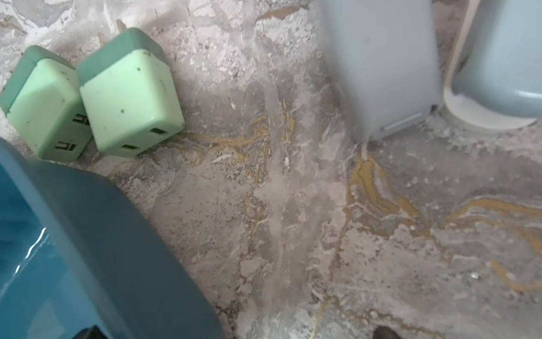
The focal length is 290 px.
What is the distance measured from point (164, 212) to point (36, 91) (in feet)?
0.295

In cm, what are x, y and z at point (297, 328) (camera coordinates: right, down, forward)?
(1.1, 6.4, 12.3)

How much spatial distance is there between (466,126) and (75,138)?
0.600 ft

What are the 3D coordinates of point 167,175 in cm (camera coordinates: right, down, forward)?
(-5.5, 0.3, 14.5)

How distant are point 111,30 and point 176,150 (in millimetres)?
83

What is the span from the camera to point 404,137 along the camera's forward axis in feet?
0.397

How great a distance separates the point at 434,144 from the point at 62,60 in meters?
0.190

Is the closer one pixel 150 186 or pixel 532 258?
pixel 532 258

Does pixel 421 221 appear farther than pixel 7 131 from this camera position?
No

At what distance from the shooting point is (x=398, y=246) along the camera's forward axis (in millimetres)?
118

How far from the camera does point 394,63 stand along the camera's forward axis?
0.289 feet

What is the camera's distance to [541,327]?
0.106 metres

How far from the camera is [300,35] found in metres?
0.135

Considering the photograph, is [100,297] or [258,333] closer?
[100,297]

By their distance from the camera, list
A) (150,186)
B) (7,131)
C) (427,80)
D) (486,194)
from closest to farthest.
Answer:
(427,80) → (486,194) → (150,186) → (7,131)

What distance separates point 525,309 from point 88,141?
0.689 feet

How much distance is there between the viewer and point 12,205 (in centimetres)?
13.4

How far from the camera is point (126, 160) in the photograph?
15.3 cm

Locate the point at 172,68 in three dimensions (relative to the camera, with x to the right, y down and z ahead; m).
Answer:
(-0.054, -0.050, 0.150)

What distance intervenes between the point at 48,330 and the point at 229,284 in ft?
0.411

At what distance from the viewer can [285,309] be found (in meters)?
0.125

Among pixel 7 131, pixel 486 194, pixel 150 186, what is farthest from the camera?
pixel 7 131

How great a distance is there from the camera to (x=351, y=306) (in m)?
0.119
